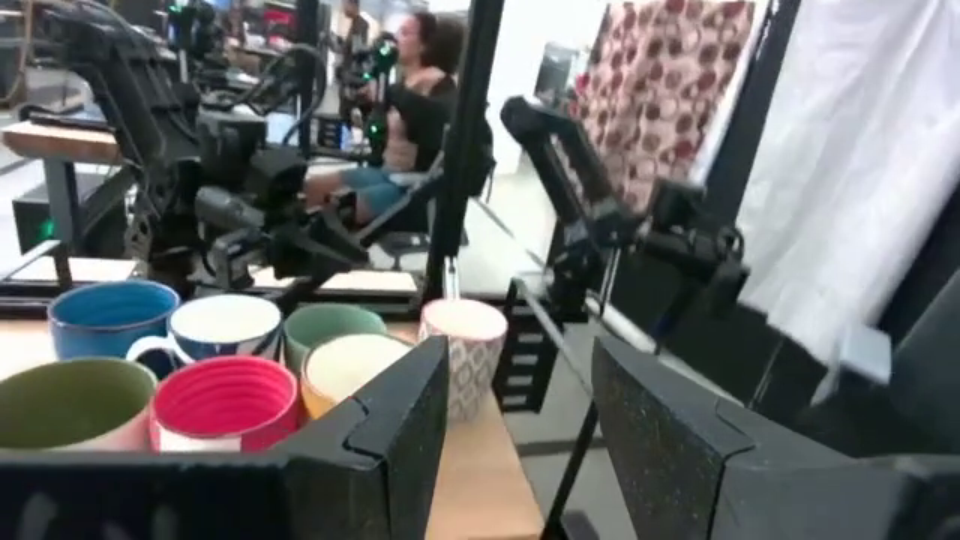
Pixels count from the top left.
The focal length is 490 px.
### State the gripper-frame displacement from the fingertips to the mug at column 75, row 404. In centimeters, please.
Head 29.5 cm left, 14.4 cm down and 18.6 cm forward.

